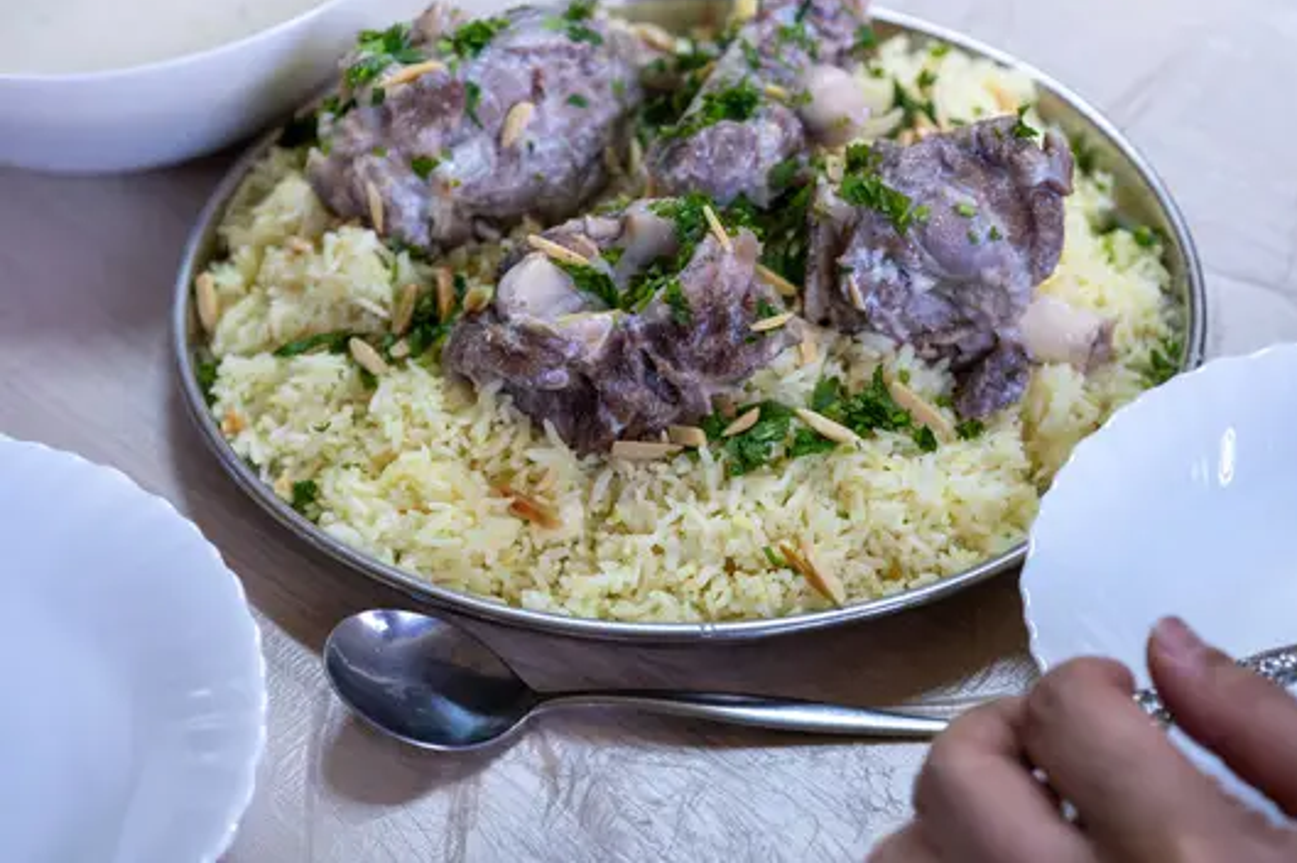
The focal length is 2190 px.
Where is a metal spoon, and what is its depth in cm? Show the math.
Pixel: (498, 702)
Endpoints: (327, 668), (940, 731)
Apparent size = √((940 − 327)² + (731 − 668)²) = 616 px
Actual size ≈ 20.1 cm
Depth = focal length × actual size ÷ apparent size = 2190 × 20.1 ÷ 616 = 71.5 cm
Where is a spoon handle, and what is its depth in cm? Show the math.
Pixel: (763, 712)
Endpoints: (543, 702), (945, 726)
Apparent size = √((945 − 543)² + (726 − 702)²) = 403 px
Actual size ≈ 13.0 cm
Depth = focal length × actual size ÷ apparent size = 2190 × 13.0 ÷ 403 = 70.6 cm
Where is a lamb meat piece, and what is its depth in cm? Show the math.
Pixel: (626, 334)
Endpoints: (445, 366), (773, 292)
Apparent size = √((773 − 445)² + (366 − 292)²) = 336 px
Actual size ≈ 11.4 cm
Depth = focal length × actual size ÷ apparent size = 2190 × 11.4 ÷ 336 = 74.3 cm
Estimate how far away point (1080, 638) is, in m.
0.647
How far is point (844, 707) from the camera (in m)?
0.709
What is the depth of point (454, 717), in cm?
71.1
